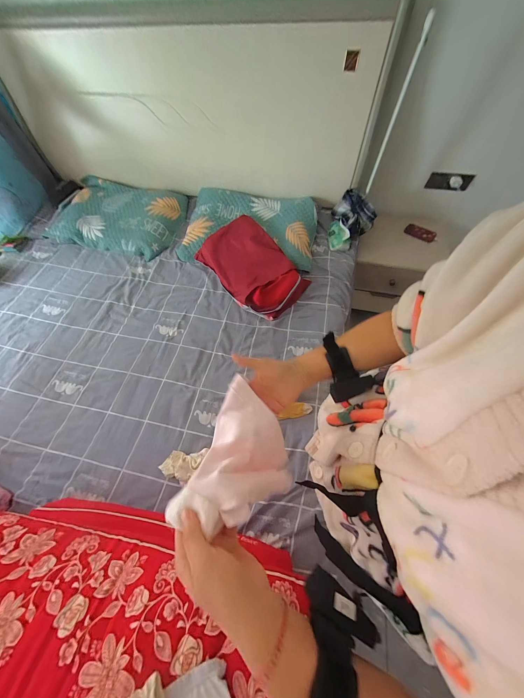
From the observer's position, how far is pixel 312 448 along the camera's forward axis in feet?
1.684

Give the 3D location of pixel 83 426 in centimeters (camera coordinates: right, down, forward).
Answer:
(-63.7, 27.6, 80.1)

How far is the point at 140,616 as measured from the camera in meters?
0.334

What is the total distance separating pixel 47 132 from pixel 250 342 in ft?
5.535

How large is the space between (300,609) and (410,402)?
404 millimetres

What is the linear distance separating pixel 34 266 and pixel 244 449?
1575 mm

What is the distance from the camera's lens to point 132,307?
3.394 ft

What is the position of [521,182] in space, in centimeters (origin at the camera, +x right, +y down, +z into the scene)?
(117.3, -75.1, 103.3)

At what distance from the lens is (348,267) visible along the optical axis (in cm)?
109.9

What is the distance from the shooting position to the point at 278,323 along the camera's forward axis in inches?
38.06

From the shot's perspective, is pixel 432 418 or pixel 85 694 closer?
pixel 432 418

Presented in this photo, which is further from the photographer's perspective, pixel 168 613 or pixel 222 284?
pixel 222 284

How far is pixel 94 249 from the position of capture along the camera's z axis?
1207 mm

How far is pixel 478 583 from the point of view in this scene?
0.138 meters

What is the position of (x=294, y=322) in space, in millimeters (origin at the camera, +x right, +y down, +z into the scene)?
(141, -113, 974)

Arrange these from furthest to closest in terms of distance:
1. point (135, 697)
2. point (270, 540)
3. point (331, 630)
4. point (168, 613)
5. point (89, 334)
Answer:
point (89, 334)
point (270, 540)
point (168, 613)
point (135, 697)
point (331, 630)

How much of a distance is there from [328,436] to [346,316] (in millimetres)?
690

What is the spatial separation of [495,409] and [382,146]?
1405 mm

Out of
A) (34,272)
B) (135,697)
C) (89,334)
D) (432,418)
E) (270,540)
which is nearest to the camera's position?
(432,418)

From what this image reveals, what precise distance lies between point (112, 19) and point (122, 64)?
101 millimetres

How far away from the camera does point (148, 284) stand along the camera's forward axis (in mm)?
1110

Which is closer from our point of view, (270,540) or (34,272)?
(270,540)

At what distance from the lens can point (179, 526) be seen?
0.813ft
